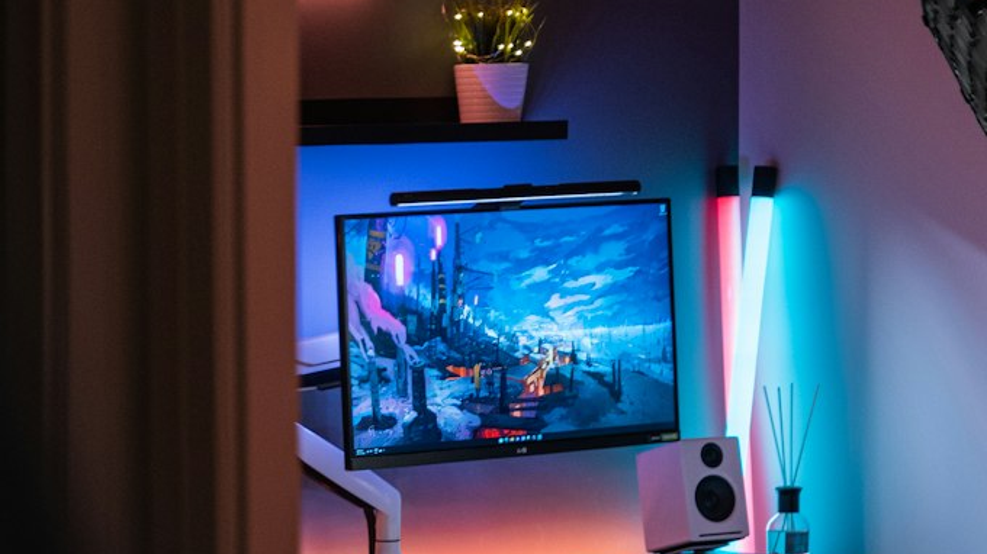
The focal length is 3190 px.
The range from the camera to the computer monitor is four hundred fifty-nine centimetres.
